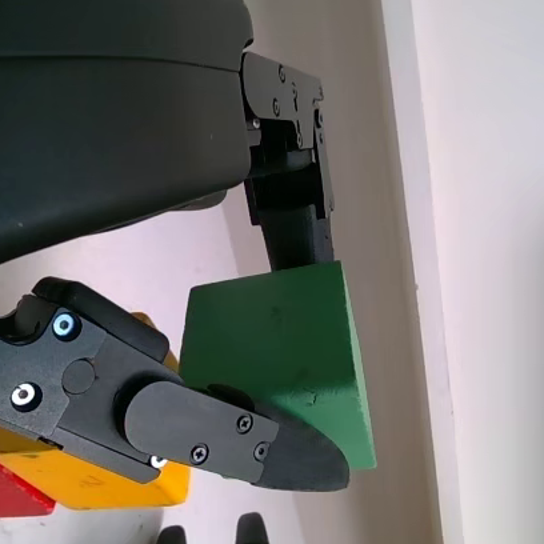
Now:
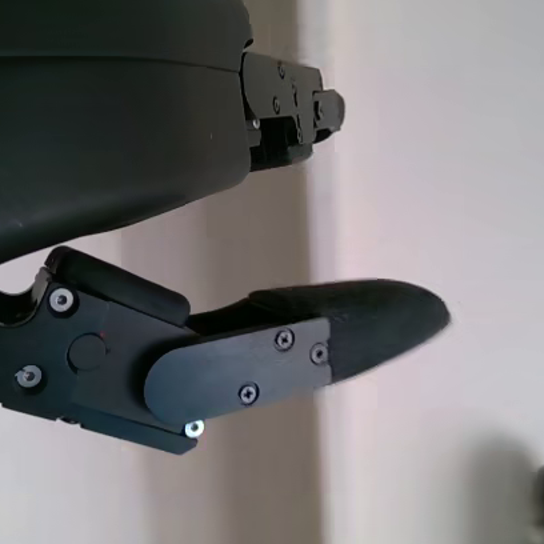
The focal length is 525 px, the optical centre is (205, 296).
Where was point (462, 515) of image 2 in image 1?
out of view
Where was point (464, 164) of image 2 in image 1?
out of view
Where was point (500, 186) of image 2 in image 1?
out of view
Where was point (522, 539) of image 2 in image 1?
out of view
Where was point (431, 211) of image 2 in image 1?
out of view
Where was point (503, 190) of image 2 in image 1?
out of view
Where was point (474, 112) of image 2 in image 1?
out of view
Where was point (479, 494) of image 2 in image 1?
out of view
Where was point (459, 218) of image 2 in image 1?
out of view
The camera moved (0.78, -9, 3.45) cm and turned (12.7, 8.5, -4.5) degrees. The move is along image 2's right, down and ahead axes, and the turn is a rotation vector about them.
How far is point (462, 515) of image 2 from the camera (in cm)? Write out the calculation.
Match in image 1: out of view, so can't triangulate
Depth ~ 52.7 cm
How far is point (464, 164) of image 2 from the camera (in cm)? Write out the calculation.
Match in image 1: out of view, so can't triangulate
Depth ~ 47.9 cm
